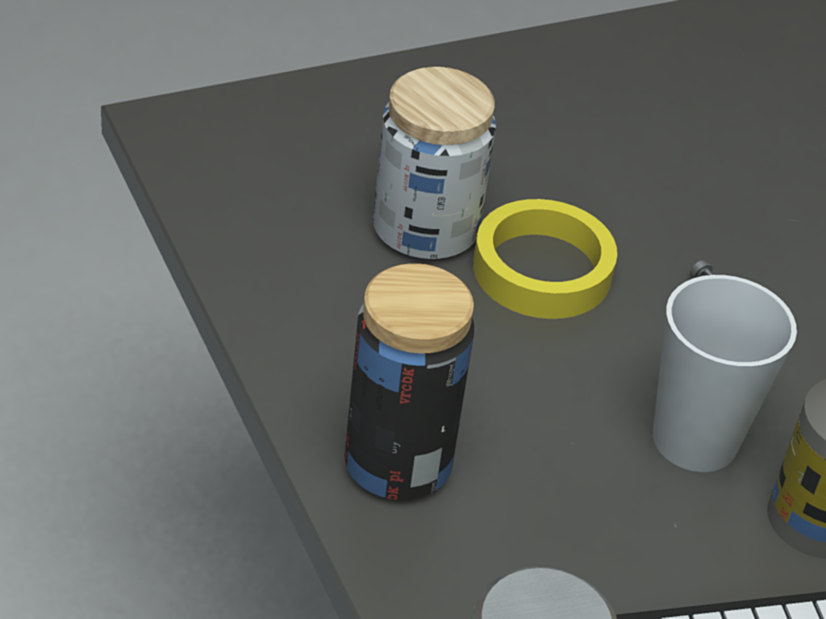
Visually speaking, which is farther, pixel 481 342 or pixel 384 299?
pixel 481 342

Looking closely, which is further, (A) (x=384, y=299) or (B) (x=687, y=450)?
(B) (x=687, y=450)

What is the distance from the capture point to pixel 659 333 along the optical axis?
119.4 centimetres

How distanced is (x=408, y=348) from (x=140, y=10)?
1624 millimetres

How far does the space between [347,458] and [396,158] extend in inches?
8.67

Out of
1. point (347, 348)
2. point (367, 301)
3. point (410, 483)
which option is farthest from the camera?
point (347, 348)

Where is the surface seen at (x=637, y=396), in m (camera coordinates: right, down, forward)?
(0.147, 0.057, 1.148)

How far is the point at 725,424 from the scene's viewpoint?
1067 mm

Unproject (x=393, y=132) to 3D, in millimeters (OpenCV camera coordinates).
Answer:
(-13, -118, 1166)

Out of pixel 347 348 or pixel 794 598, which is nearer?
pixel 794 598

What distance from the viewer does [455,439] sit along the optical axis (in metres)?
1.053

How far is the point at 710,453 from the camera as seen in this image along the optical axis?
3.575 feet

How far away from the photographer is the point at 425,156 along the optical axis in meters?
1.157

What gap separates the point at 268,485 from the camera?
6.146 feet

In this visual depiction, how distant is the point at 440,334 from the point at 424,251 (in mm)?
250

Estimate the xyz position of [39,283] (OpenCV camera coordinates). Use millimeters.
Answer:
(-440, -31, 2065)

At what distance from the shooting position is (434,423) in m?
1.017

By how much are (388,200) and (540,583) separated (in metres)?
0.386

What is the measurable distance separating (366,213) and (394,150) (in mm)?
97

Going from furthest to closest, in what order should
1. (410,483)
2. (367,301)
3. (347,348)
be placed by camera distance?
(347,348) > (410,483) > (367,301)

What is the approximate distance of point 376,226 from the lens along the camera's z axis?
1.231 m

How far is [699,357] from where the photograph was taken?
3.373 ft

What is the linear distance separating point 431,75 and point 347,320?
0.576 feet
